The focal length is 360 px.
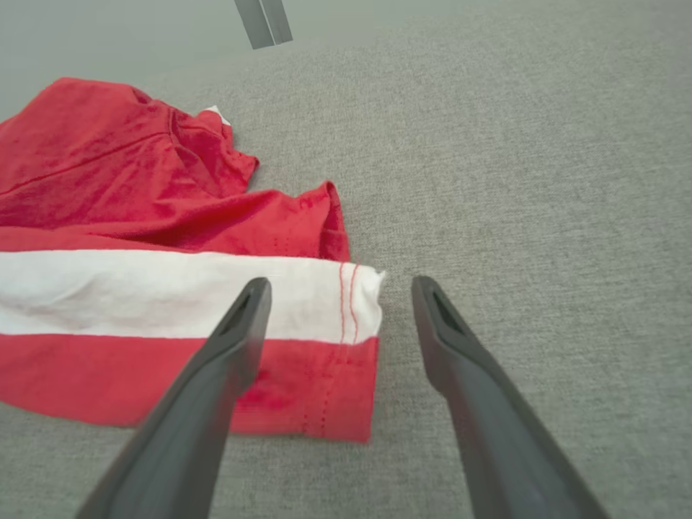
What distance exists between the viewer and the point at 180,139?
16.8 cm

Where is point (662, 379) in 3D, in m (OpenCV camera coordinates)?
(0.099, 0.037, 0.112)

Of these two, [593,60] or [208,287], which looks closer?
[208,287]

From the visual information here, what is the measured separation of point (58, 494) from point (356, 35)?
34.9 centimetres

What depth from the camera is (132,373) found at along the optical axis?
0.127 m

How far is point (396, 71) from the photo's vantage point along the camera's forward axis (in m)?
0.239

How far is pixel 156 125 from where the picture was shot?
15.6 centimetres

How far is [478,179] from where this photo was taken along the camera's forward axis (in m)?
0.168

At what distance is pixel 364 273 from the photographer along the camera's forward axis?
0.108m

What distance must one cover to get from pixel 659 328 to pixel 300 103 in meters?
0.218

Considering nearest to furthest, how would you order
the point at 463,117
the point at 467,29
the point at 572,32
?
the point at 463,117
the point at 572,32
the point at 467,29

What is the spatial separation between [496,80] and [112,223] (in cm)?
22.1

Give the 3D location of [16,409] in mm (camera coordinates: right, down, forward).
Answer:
(-145, 66, 143)

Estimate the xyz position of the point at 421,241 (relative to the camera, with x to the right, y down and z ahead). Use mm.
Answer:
(32, -8, 153)

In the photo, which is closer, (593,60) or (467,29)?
(593,60)

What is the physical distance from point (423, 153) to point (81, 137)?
16.6 cm

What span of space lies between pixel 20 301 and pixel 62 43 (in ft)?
2.369

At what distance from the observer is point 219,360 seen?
2.97 inches

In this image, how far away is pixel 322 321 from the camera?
109 mm

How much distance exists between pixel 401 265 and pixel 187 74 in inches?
11.67

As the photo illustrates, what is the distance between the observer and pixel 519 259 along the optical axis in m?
0.142

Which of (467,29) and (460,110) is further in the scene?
(467,29)

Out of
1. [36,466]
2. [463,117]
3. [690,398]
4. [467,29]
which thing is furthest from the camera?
[467,29]
